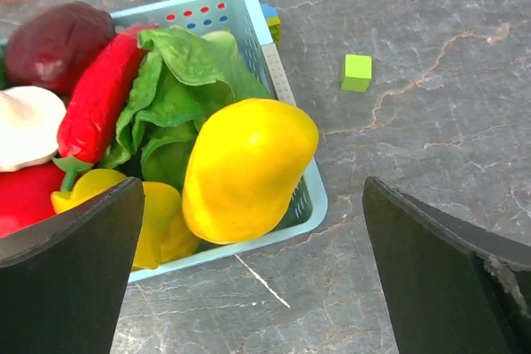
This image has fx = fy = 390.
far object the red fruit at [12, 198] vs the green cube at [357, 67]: green cube
